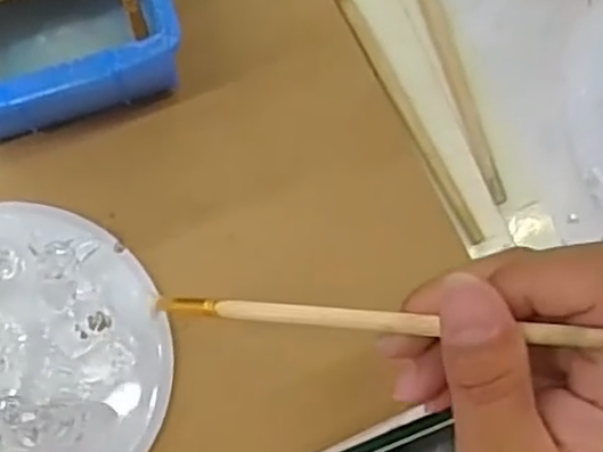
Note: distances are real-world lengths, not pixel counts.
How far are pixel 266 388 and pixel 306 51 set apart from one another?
0.478ft

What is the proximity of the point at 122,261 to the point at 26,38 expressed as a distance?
99mm

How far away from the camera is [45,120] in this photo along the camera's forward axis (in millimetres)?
330

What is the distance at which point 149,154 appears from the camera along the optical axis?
0.341 meters

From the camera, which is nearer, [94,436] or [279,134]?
[94,436]

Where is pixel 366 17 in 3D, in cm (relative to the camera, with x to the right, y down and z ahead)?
(2.8, -9.0, 36.4)

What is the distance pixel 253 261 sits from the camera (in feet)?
1.078

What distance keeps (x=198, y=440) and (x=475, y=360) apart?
0.500 feet

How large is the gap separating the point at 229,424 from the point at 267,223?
3.31 inches

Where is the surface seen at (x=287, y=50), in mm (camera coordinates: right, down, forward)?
(-6, -75, 355)

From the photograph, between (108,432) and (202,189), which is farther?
(202,189)

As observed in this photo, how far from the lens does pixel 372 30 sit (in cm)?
36.2

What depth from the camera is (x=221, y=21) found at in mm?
357

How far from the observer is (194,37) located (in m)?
0.355

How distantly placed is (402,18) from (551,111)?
7.5cm

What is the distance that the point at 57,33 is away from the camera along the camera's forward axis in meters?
0.334

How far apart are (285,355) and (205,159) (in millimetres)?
89

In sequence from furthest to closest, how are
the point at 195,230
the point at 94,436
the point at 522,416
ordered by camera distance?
the point at 195,230
the point at 94,436
the point at 522,416

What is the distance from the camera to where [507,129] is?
358 millimetres

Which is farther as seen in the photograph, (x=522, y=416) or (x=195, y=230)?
(x=195, y=230)

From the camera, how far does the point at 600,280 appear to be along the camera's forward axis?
0.197 metres

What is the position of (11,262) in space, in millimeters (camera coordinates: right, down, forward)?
(-116, 14, 314)

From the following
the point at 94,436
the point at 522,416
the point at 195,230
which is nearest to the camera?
the point at 522,416
